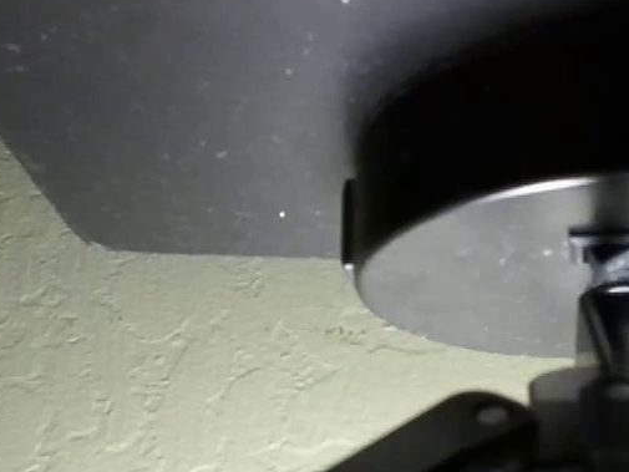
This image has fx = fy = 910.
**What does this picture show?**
It shows a close view of a dark grey surface and a round, dark-sided object with a shiny grey face, against a pale, rough-textured background.

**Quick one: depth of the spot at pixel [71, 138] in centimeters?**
Approximately 21.0cm.

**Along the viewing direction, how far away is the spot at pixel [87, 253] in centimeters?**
Approximately 38.4cm.

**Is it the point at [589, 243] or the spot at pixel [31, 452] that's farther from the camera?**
The spot at pixel [31, 452].

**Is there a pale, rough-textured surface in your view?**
Yes, there is.

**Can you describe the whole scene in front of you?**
A dark grey, flat-looking surface with pale specks fills much of the upper part of the view, and a round object with a dark side and a shiny grey face is at the right. Behind them is a pale yellowish-green textured surface. Black parts, probably of my gripper, show at the lower right.

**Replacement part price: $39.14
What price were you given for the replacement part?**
$39.14

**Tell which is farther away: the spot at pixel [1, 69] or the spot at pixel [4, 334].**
The spot at pixel [4, 334].

